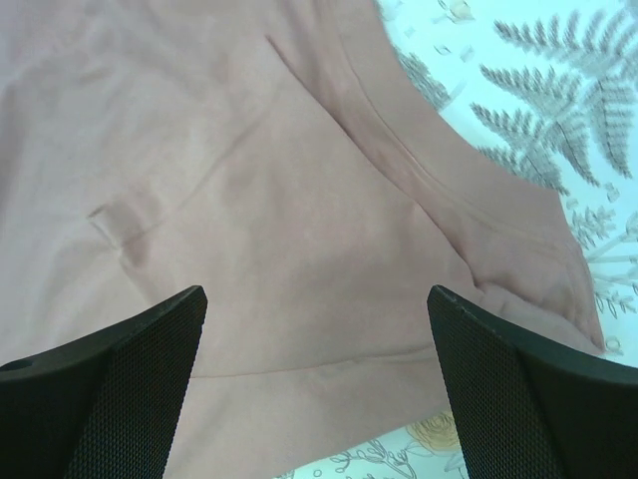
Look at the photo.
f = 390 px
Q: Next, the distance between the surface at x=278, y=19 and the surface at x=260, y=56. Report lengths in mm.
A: Close to 21 mm.
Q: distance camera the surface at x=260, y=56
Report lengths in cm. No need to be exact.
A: 22 cm.
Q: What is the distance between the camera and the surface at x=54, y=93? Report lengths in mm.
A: That's 260 mm.
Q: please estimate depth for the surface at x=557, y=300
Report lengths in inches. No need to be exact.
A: It's roughly 8 in from the lens.
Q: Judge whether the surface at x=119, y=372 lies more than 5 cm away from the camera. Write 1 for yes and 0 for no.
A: 1
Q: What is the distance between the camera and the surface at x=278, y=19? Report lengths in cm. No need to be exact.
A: Roughly 21 cm from the viewpoint.
